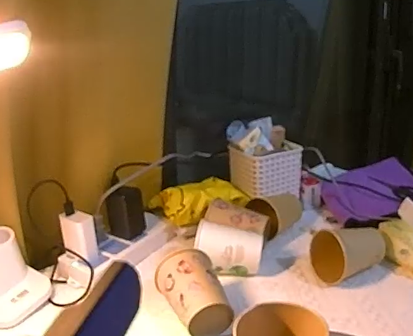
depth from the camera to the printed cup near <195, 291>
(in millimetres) 381 millimetres
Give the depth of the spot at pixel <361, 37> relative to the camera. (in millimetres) 1150 millimetres
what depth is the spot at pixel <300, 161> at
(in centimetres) 64.7 centimetres
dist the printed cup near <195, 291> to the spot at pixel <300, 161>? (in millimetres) 346 millimetres
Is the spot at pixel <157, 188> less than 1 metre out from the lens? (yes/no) Yes
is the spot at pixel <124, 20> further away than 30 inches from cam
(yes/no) No
